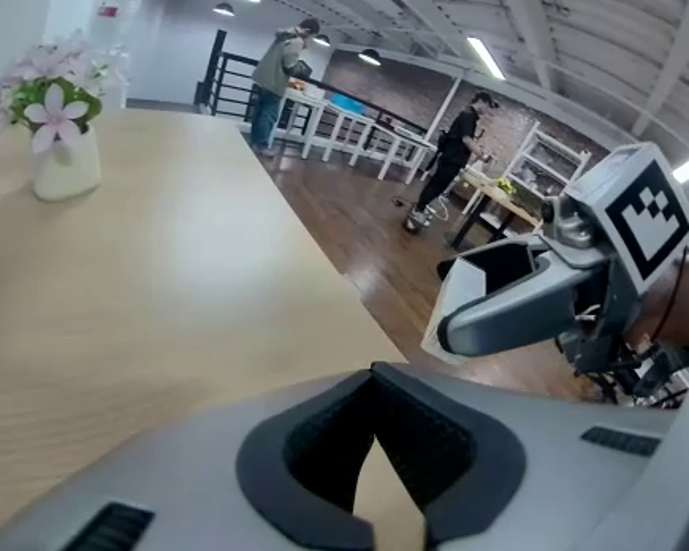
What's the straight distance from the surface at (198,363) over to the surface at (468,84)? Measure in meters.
5.85
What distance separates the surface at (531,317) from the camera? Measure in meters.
0.11
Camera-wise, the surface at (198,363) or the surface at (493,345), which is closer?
surface at (493,345)
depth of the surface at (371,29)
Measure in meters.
3.43
